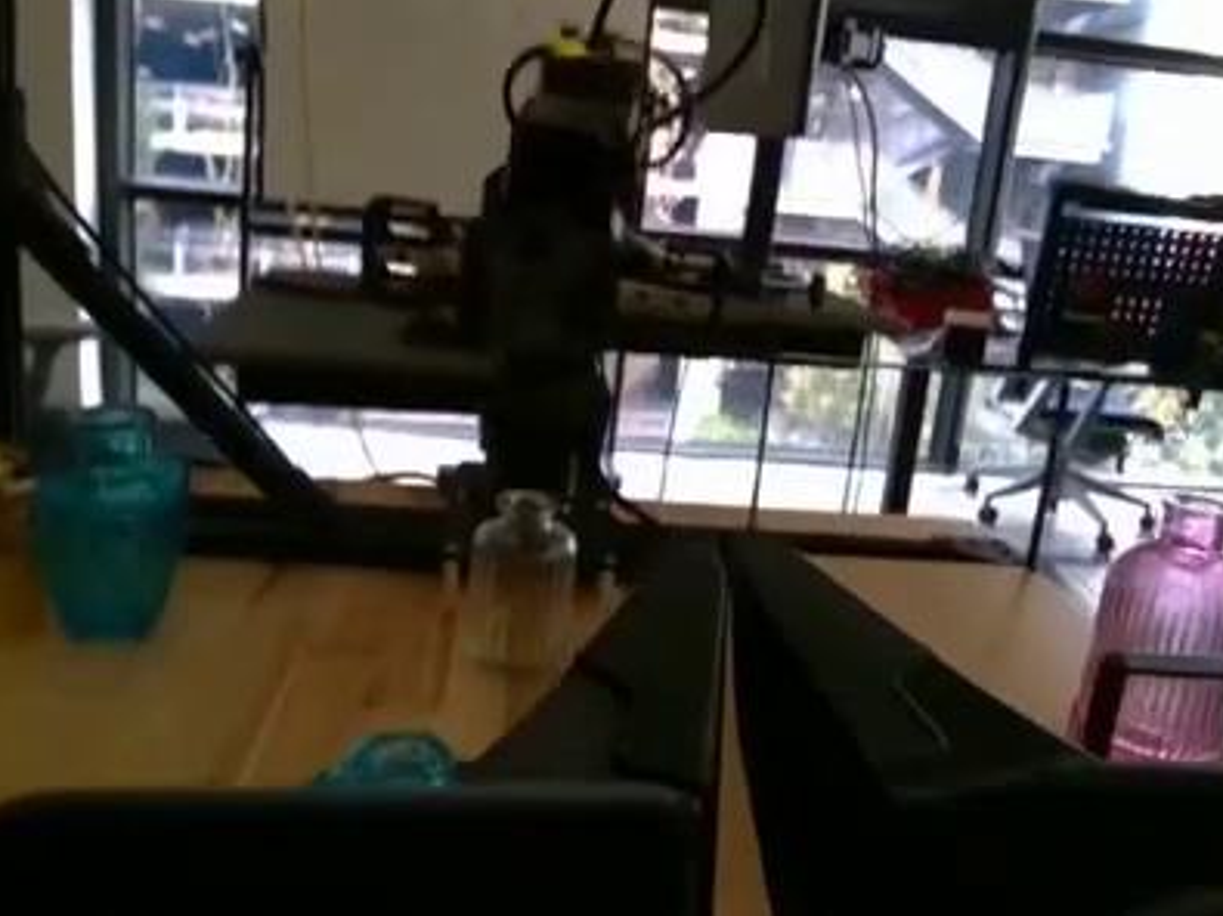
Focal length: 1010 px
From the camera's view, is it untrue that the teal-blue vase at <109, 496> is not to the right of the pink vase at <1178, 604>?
no
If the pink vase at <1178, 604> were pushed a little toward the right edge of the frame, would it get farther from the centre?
yes
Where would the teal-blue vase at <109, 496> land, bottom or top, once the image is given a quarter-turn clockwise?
top
